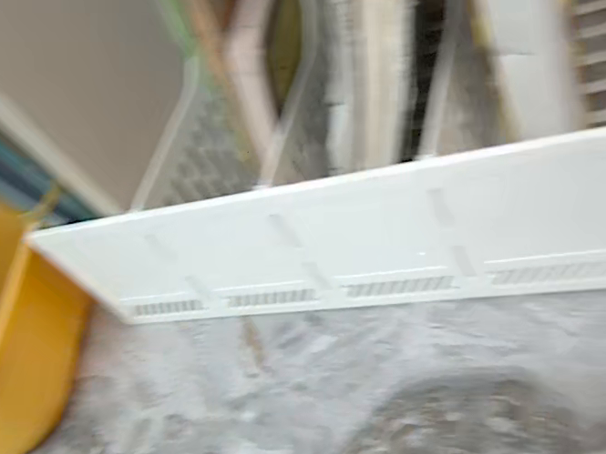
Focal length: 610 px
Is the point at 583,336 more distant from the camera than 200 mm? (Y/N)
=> Y
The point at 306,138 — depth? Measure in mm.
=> 350 mm
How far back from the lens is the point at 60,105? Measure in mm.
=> 337 mm
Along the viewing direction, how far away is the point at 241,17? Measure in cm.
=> 31.3 cm
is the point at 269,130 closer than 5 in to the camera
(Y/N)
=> N
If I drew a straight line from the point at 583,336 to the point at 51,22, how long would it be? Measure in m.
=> 0.299 m
